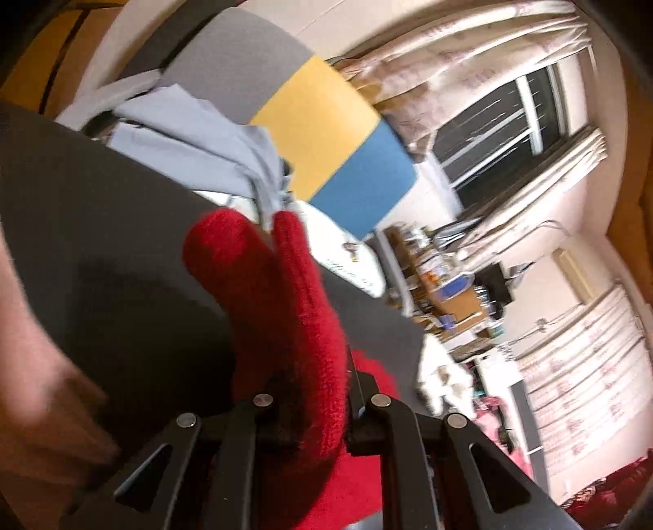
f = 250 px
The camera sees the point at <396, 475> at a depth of 4 centimeters.
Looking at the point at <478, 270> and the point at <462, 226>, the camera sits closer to the point at <462, 226>.
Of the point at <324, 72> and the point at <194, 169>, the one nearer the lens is the point at <194, 169>.
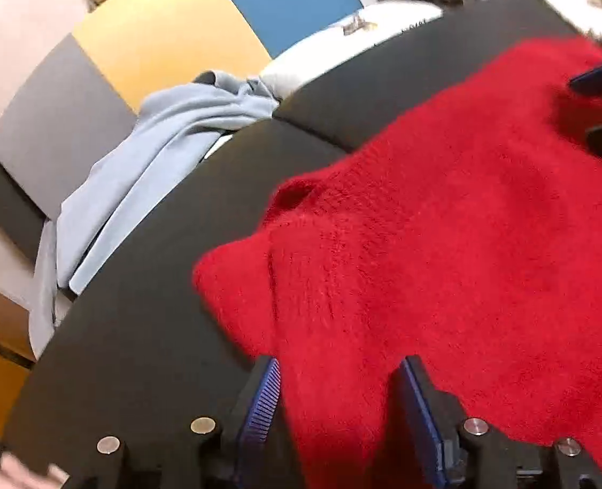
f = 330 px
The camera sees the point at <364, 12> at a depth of 71 centimeters.
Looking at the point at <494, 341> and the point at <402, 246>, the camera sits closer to the point at <494, 341>.
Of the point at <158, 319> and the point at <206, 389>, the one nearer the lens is the point at <206, 389>.
